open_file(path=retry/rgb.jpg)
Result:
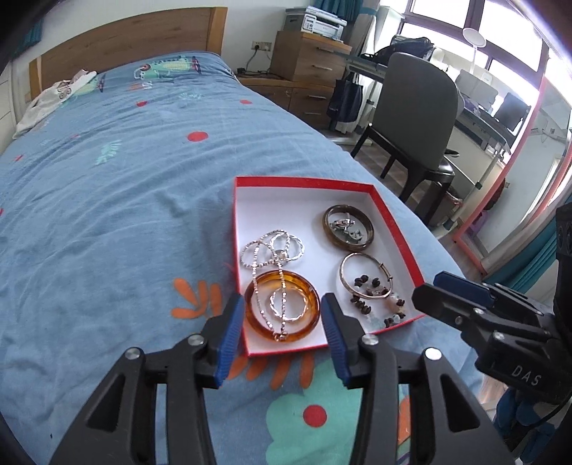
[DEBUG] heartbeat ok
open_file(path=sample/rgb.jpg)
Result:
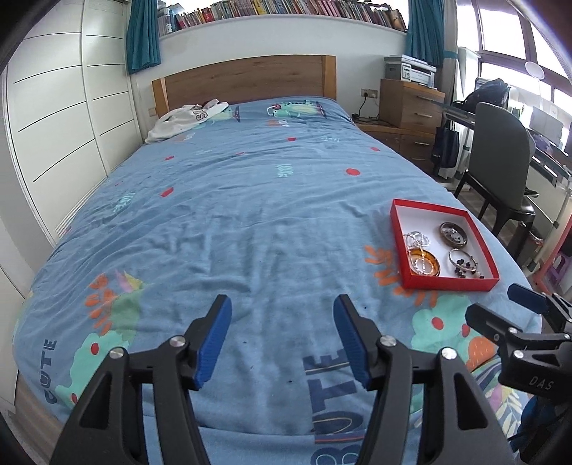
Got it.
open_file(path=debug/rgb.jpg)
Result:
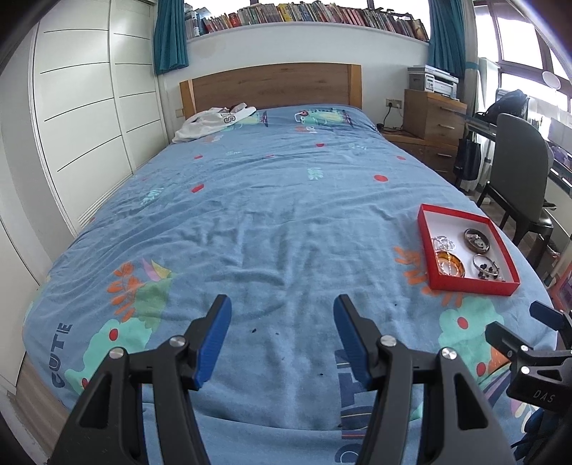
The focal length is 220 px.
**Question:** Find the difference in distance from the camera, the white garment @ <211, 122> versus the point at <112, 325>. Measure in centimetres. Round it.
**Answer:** Just about 103 cm.

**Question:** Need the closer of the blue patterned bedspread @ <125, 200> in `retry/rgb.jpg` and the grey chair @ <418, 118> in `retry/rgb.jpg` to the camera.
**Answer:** The blue patterned bedspread is nearer.

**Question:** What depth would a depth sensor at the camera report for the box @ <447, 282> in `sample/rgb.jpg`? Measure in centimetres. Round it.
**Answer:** I'd estimate 27 cm.

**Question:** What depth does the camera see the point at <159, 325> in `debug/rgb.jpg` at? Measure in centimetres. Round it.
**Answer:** It's 28 cm away.

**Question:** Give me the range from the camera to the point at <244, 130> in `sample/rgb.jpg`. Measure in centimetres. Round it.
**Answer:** Somewhere near 104 cm.

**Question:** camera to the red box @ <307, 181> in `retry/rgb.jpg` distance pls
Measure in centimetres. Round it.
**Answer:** Around 29 cm.

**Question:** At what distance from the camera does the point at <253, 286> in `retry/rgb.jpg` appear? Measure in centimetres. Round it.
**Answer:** It's about 21 cm away.

